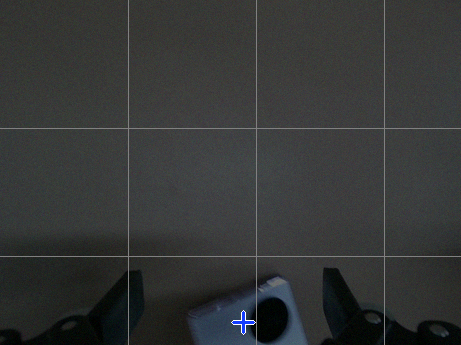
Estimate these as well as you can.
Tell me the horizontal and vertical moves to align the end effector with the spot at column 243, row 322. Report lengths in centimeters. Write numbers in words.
zero centimetres to the right and six centimetres down
